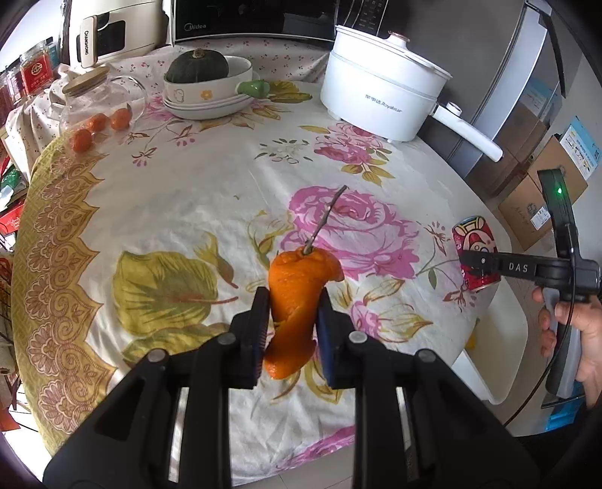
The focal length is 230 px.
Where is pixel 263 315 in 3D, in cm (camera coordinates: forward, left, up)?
(9.1, 1.1, -3.2)

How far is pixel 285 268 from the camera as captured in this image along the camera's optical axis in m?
0.111

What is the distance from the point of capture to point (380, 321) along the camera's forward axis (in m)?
0.191

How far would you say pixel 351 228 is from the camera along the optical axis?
244 mm

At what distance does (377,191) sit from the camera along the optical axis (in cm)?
28.9

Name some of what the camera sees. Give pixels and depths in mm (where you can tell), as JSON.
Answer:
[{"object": "white electric pot", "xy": [380, 101], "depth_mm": 305}, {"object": "dark green squash", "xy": [198, 67], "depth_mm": 252}, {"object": "thin dry stem", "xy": [323, 219]}, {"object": "floral tablecloth", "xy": [169, 195], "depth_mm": 231}]

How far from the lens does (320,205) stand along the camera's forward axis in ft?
0.834

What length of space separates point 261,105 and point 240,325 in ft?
1.295

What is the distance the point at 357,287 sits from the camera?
0.684 ft

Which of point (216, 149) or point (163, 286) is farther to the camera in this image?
point (216, 149)

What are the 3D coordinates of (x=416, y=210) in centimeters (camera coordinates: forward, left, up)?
(28.4, -17.3, 3.7)

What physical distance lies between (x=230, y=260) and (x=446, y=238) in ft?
0.904

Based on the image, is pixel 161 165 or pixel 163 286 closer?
pixel 163 286

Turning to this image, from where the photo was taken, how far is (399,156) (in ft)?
1.171

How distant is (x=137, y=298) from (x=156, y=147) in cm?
21.7

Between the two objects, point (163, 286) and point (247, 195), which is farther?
point (247, 195)

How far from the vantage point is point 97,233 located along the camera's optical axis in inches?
7.34

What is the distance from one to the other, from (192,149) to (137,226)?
0.133 m
